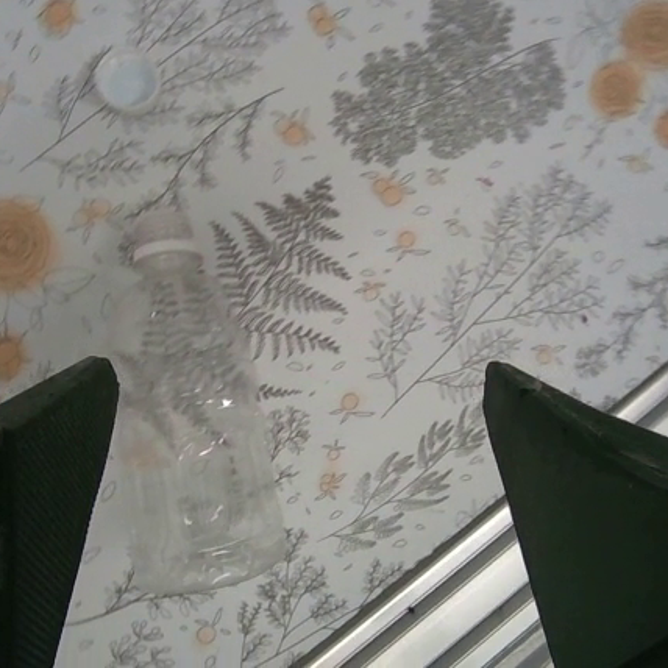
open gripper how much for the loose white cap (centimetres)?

Around 3.2 centimetres

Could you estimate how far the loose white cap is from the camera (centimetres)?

Around 31.1 centimetres

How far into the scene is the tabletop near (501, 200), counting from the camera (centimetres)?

Around 32.7 centimetres

